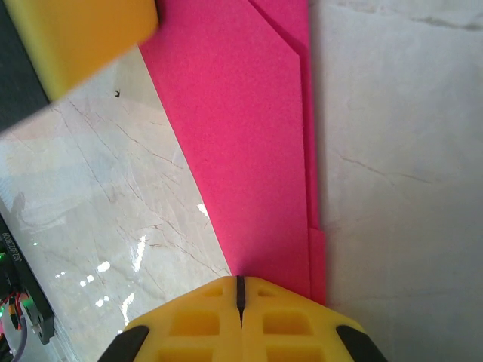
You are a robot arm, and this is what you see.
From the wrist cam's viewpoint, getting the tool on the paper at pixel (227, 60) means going up.
